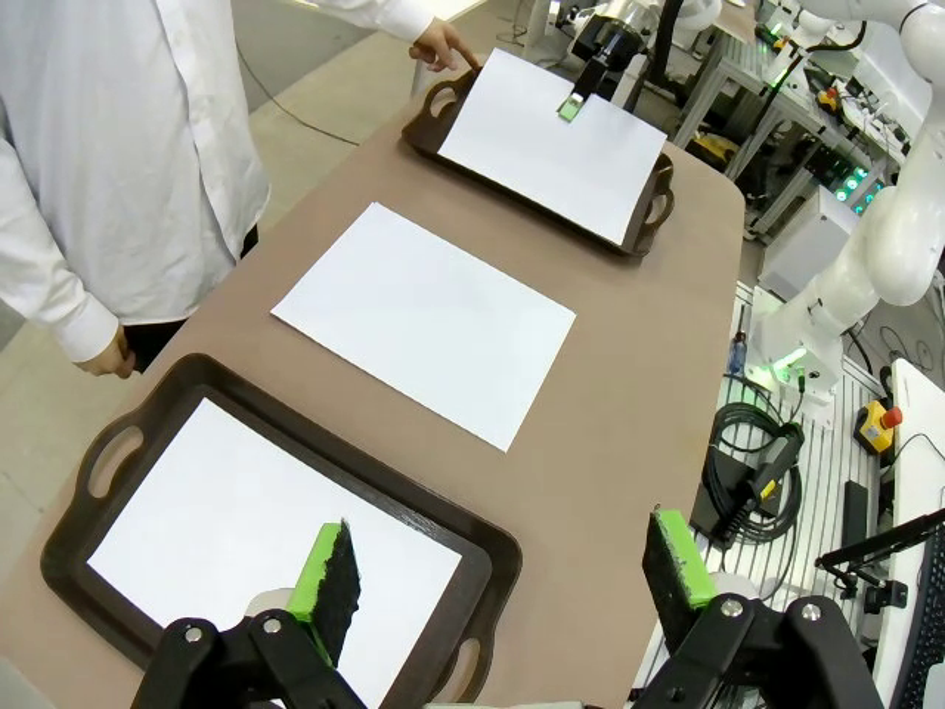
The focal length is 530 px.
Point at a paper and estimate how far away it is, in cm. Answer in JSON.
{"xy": [399, 302], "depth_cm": 60.6}
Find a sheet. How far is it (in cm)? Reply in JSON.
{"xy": [585, 169], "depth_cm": 75.3}
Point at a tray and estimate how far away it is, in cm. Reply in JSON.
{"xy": [474, 598], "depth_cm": 46.6}
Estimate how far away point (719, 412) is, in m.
0.800
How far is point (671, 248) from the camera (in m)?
0.768
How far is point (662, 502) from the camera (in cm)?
56.2
